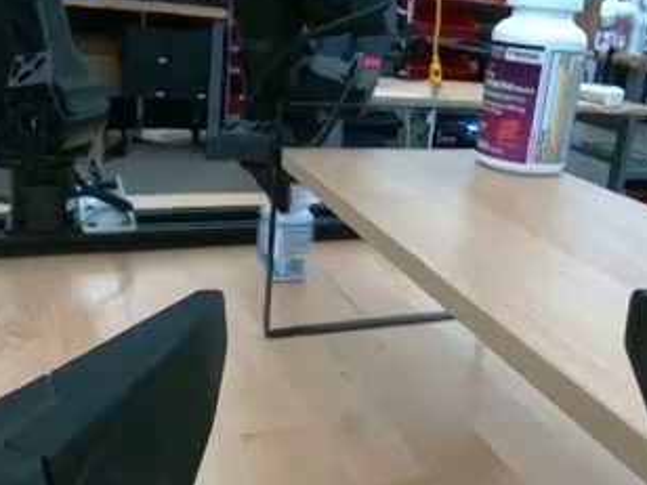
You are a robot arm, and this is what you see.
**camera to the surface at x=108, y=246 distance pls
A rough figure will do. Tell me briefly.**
65 cm.

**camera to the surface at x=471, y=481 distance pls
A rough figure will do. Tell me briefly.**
38 cm.

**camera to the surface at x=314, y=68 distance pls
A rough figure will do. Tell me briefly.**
54 cm.

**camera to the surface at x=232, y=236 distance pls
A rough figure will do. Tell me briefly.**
69 cm.

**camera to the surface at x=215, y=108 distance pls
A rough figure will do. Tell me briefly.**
367 cm.

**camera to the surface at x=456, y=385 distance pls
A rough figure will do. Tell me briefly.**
47 cm.

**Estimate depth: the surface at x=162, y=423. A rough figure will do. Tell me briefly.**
Close to 8 cm.

